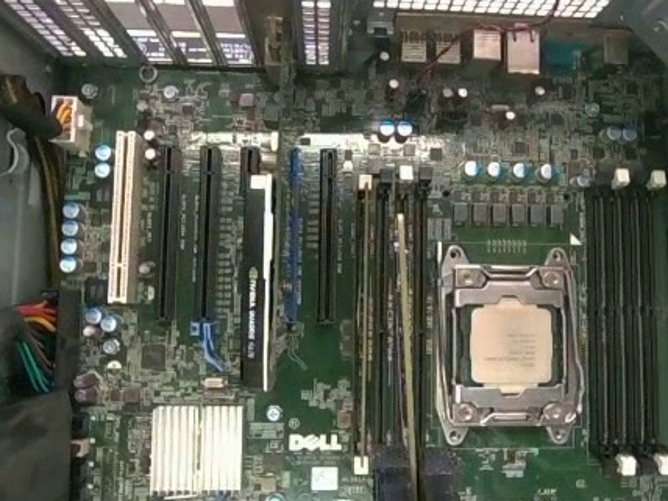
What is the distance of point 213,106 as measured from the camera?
1.084 feet

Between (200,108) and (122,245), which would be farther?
(200,108)

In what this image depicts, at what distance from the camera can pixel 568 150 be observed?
1.085ft

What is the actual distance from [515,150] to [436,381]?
131 millimetres

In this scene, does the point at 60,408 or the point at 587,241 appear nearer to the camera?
the point at 60,408

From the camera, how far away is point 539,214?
32.2cm

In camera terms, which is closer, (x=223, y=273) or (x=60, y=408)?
(x=60, y=408)

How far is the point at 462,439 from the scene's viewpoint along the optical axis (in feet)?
1.045

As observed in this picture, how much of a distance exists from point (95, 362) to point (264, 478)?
0.337 feet

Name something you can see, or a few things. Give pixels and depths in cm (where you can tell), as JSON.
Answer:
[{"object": "socket", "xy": [508, 345], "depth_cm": 31.5}, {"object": "ram", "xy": [412, 448]}]

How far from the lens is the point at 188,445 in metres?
0.309

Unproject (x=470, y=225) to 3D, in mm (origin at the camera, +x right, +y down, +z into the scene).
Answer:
(73, -13, 327)

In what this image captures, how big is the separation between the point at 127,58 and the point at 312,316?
0.163 m

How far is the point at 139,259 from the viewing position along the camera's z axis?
12.65 inches

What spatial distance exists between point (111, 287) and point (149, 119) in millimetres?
90

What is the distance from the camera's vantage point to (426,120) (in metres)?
0.331

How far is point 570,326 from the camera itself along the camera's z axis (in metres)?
0.321

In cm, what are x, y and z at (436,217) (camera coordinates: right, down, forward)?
(5.5, -1.7, 32.7)
